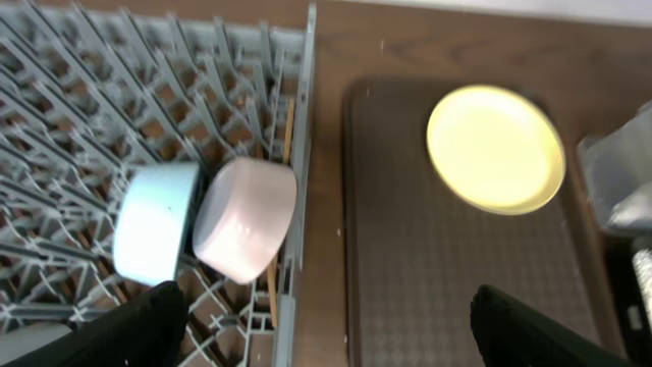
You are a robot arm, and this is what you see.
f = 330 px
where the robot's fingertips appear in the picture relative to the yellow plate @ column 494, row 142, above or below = Below.
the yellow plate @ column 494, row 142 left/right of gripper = Right.
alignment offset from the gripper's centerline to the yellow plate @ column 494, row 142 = Right by 9.0in, down by 3.0in.
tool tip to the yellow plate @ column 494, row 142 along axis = 14.3in.
